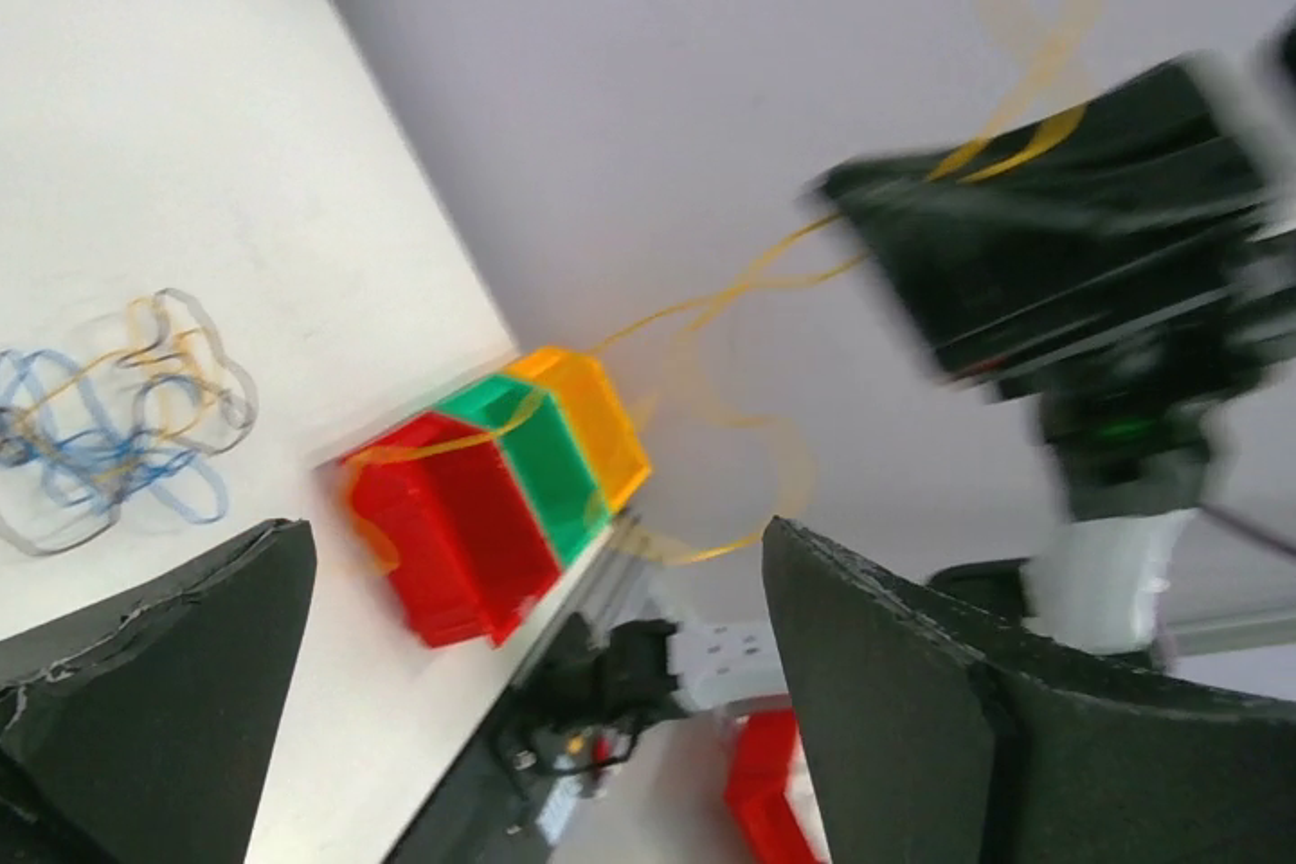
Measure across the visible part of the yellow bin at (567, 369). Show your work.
Actual size ≈ 18.1 cm
Edge pixels: (539, 349), (640, 482)
Size in the image = √((640 - 539)² + (482 - 349)²) = 167 px
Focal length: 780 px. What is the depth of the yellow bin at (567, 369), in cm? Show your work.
Depth = focal length · actual size / size in the image = 780 · 18.1 / 167 = 84.5 cm
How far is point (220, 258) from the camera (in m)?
0.590
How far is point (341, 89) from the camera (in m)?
0.783
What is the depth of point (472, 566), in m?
0.703
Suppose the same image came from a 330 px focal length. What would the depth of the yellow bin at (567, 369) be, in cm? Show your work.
Depth = focal length · actual size / size in the image = 330 · 18.1 / 167 = 35.8 cm
